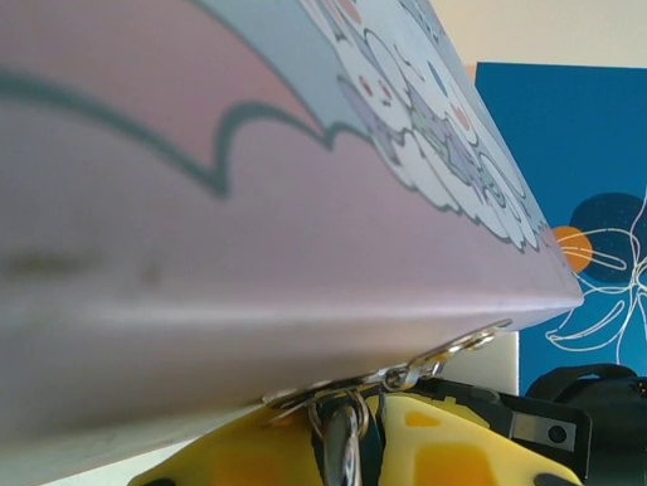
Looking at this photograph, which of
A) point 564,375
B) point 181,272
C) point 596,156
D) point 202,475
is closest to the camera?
point 181,272

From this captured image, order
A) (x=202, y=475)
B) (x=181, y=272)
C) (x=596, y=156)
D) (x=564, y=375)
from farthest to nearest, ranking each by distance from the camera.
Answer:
1. (x=596, y=156)
2. (x=564, y=375)
3. (x=202, y=475)
4. (x=181, y=272)

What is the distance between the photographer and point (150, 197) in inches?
1.61

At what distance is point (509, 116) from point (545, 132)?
4.9cm

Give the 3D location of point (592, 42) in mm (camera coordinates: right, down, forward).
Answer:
(330, -247, 585)

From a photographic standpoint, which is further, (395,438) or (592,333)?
(592,333)

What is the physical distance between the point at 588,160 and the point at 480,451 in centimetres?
61.4

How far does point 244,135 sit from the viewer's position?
5.3cm

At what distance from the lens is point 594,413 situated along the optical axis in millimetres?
228

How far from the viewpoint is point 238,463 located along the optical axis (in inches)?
2.85

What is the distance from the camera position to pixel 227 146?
50 millimetres

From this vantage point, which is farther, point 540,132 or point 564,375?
point 540,132

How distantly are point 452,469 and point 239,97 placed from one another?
2.34 inches

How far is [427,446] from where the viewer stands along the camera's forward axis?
0.071 metres

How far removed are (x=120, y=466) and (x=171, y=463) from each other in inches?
7.18

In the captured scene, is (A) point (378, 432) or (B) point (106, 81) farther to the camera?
(A) point (378, 432)

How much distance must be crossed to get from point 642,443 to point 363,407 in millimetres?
207

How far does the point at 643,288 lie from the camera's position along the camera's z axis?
571 mm

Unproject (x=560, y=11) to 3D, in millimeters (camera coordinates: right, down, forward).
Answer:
(295, -288, 594)

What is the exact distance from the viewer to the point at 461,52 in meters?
0.627

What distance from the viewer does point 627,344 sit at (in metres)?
0.576

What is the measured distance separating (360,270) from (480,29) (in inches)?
25.87

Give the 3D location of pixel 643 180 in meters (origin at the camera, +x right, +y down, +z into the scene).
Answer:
(0.384, -0.075, 0.570)
